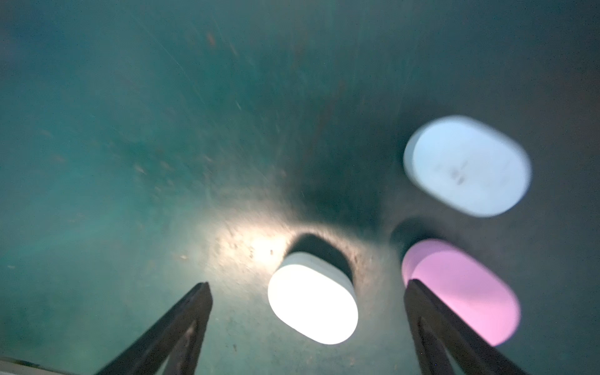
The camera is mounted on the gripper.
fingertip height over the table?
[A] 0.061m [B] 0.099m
A
